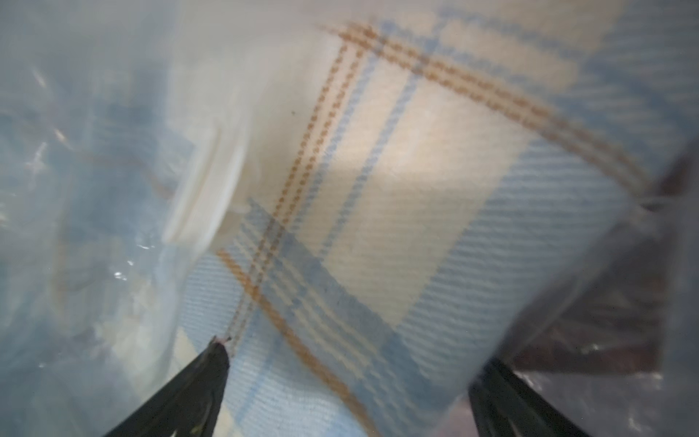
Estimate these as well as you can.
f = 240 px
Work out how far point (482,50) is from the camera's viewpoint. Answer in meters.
around 0.068 m

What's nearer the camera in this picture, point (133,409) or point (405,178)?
point (405,178)

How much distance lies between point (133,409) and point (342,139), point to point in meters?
around 0.206 m

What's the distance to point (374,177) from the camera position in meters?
around 0.084 m

